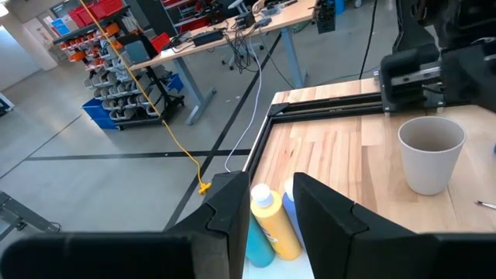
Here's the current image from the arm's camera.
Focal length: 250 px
From the viewpoint of someone looking out from the camera, is the white cup on their left or right?
(A) right (B) left
Answer: A
If you scanned the image starting at its left edge, which would you reach last, the white cap at <260, 191> or the white cup?
(A) the white cap (B) the white cup
Answer: B
Ranked by vertical place in the image, with rank 1 nearest the top edge, which of the yellow bottle at <267, 209> or the white cup has the higher-numbered rank?
(A) the yellow bottle (B) the white cup
Answer: A
